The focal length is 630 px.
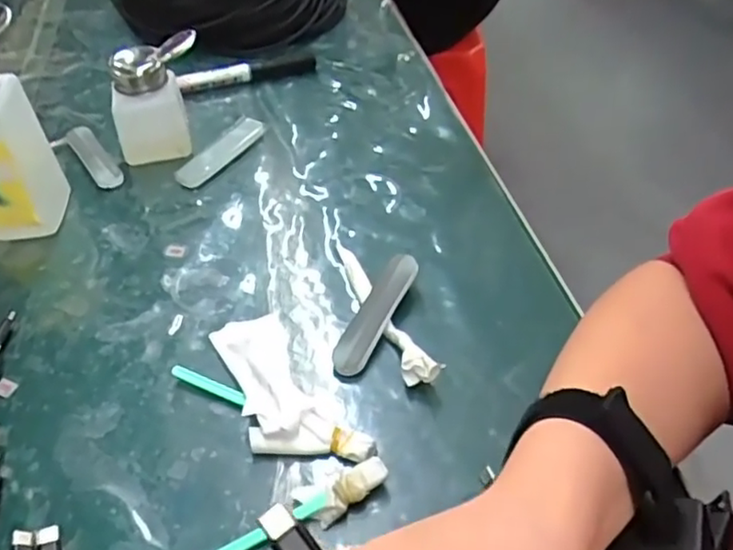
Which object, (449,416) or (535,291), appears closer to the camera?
(449,416)

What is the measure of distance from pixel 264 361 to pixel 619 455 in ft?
0.58

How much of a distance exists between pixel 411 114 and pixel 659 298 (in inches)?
11.36

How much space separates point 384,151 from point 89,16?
0.41 metres

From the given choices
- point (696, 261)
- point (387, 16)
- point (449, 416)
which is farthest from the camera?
point (387, 16)

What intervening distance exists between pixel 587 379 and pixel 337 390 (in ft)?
0.42

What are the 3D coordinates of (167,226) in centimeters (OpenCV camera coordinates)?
(-14.1, -3.4, 44.2)

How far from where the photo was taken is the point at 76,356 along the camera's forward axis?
0.37m

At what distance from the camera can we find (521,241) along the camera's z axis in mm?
429

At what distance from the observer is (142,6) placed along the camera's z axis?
64.6 centimetres

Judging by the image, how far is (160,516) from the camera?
30.2cm

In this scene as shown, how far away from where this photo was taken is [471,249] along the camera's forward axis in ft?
1.40

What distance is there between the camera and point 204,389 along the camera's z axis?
0.35 metres

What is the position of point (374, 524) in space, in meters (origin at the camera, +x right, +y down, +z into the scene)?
(0.004, 0.117, 0.301)

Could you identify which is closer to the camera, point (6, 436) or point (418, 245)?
point (6, 436)

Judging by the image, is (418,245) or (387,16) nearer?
(418,245)

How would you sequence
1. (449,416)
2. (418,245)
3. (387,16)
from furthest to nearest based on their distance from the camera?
(387,16) > (418,245) > (449,416)

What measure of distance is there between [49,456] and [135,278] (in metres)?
0.12

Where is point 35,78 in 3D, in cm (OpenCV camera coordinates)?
(-31.5, -18.7, 58.3)

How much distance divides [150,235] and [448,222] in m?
0.21

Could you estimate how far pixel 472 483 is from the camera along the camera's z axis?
31.6 cm

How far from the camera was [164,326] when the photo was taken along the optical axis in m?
0.38

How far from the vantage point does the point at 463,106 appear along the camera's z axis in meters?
1.48
